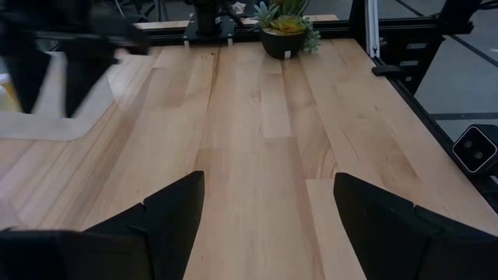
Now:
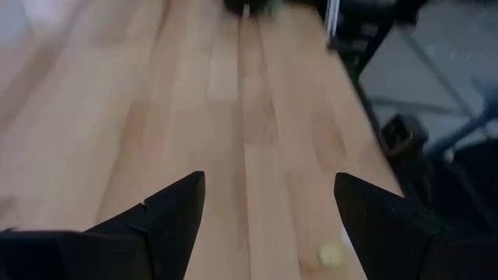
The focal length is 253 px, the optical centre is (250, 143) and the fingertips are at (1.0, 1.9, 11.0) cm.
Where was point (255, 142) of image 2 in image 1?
[315, 177]
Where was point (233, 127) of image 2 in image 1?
[290, 163]
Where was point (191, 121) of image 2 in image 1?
[250, 162]
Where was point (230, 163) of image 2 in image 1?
[293, 200]
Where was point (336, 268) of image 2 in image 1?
out of view
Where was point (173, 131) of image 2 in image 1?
[235, 173]
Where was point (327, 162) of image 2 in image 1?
[398, 189]
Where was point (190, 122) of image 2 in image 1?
[249, 163]
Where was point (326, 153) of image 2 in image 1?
[393, 179]
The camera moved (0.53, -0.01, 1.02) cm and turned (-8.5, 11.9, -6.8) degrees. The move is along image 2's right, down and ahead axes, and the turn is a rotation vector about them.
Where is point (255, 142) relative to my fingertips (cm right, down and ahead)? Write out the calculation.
Match in image 1: (315, 177)
Lens distortion: small
Corrected for the turn = (315, 177) rotated by (8.5, -11.9, 6.8) degrees = (259, 143)
Parallax in x = 259 − 255 = 4 px, too small to triangulate
Estimated depth ≈ 32.6 cm
Right of the camera = (x − centre x) × depth ÷ focal length = (255 − 250) × 32.6 ÷ 253 = 0.6 cm
Down from the camera = (y − centre y) × depth ÷ focal length = (142 − 143) × 32.6 ÷ 253 = -0.1 cm
Offset = (right, down, depth) − fingertips = (0.6, -0.1, 32.6) − (1.0, 1.9, 11.0) = (-0.4, -2.0, 21.6) cm
Between the fingers? no
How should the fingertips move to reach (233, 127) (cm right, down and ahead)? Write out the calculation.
Match in image 1: (290, 163)
Lens distortion: small
Corrected for the turn = (290, 163) rotated by (8.5, -11.9, 6.8) degrees = (237, 127)
Parallax in x = 237 − 233 = 4 px, too small to triangulate
Estimated depth ≈ 33.4 cm
Right of the camera ≈ -2.4 cm
Down from the camera ≈ -2.1 cm
Offset = (right, down, depth) − fingertips = (-2.4, -2.1, 33.4) − (1.0, 1.9, 11.0) = (-3.4, -4.0, 22.4) cm
Between the fingers? no
